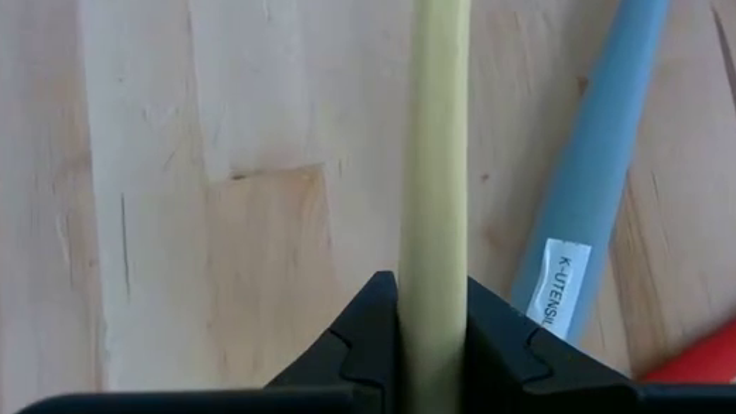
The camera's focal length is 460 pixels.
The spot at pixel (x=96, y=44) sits 18.1 centimeters from the camera.
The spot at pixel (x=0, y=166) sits 18.4 centimeters from the camera.
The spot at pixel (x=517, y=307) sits 13.2 centimeters from the camera.
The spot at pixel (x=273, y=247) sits 16.0 centimeters from the camera.
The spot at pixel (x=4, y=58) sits 18.9 centimeters from the camera.
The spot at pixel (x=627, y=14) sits 13.3 centimeters from the camera.
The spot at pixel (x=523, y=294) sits 13.1 centimeters from the camera.
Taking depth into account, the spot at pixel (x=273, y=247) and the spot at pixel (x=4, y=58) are 13.8 centimeters apart.
